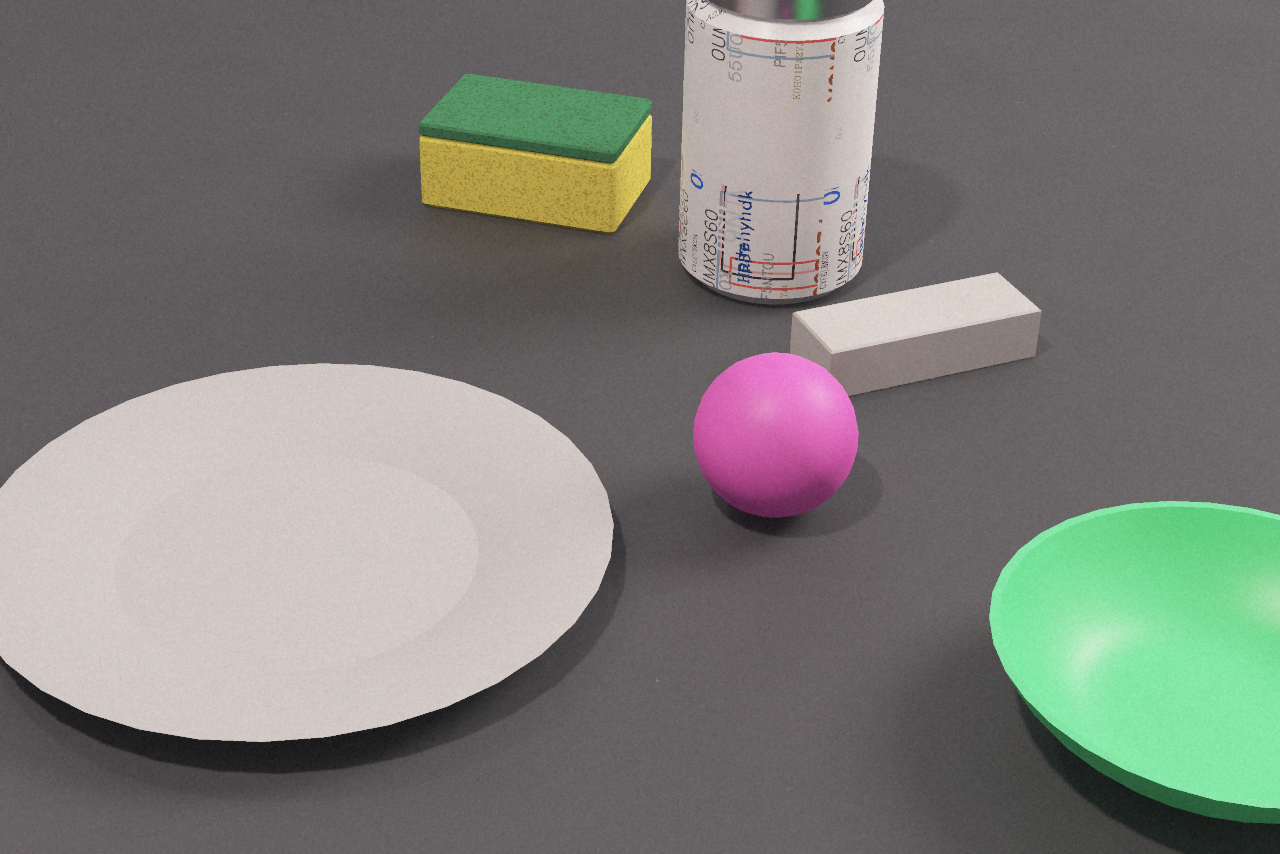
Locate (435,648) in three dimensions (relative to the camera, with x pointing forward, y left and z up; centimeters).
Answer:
(64.1, 6.4, -6.9)

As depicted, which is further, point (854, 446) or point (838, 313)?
point (838, 313)

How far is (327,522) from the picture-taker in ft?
2.314

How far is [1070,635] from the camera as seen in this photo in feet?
2.134

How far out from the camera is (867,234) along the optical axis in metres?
0.899

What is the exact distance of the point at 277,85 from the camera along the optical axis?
102.1 cm

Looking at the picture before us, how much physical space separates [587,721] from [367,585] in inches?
3.76

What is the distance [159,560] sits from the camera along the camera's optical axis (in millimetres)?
686

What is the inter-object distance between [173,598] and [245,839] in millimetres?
112

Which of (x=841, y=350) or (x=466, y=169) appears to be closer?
(x=841, y=350)

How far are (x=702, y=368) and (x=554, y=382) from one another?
0.192ft

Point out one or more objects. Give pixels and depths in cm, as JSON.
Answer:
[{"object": "plate", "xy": [295, 552], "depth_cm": 69.1}, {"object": "block", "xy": [918, 333], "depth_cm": 78.4}]

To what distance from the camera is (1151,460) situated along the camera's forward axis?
29.69 inches

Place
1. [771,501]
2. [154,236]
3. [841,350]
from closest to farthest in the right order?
[771,501] → [841,350] → [154,236]

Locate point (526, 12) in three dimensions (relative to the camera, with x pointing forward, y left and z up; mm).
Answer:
(1108, 61, 222)

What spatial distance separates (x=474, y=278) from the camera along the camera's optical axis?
860 mm

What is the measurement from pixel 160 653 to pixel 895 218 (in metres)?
0.410

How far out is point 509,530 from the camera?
696 millimetres
